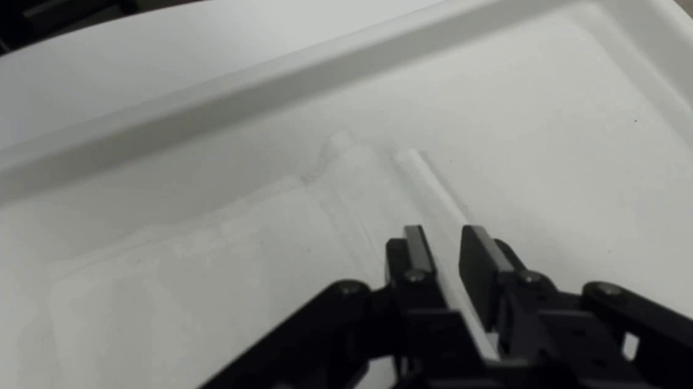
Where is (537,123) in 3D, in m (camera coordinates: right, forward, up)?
(0.107, 0.252, 0.040)

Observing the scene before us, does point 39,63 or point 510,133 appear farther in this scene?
point 39,63

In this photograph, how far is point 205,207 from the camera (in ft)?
0.768

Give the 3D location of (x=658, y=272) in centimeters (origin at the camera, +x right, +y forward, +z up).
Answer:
(15.0, 21.2, -3.7)

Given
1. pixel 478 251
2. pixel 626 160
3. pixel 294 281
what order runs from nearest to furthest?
pixel 478 251
pixel 294 281
pixel 626 160

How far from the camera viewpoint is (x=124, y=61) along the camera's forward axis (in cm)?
28.7

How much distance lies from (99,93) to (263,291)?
164mm

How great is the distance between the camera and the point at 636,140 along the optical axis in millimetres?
247

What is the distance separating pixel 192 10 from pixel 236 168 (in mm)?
131

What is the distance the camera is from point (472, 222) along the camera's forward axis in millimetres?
225

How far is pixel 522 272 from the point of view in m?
0.129

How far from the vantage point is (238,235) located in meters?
0.225

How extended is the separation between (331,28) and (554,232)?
0.184 m

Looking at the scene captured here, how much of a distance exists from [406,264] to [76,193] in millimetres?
187

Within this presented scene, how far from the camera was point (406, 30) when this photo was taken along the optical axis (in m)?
0.255

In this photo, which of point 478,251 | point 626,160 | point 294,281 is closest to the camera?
point 478,251

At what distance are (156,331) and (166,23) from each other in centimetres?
20.0

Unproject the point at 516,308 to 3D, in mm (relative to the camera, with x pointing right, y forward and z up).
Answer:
(46, 119, -31)

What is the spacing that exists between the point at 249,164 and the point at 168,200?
0.148ft

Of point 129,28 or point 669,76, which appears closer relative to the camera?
point 669,76

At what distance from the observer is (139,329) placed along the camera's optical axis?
20.5cm

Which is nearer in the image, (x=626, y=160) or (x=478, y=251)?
(x=478, y=251)

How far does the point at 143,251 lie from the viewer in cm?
22.3
